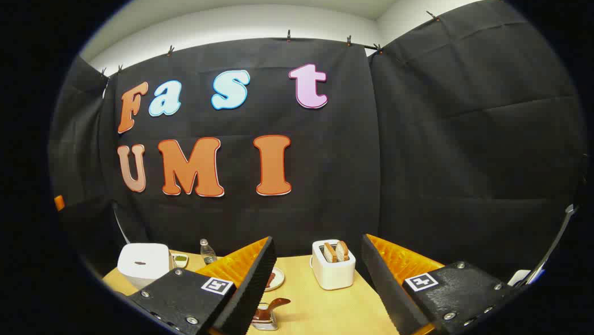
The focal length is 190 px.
The depth of the toaster at pixel <334, 265> is 499 millimetres.
The depth of the small bottle at pixel <207, 250> is 579 millimetres.
Relative to the camera, pixel <355, 196> sits at a depth of 878 millimetres.
In this image, the depth of pixel <331, 109> is roughly 853 millimetres.
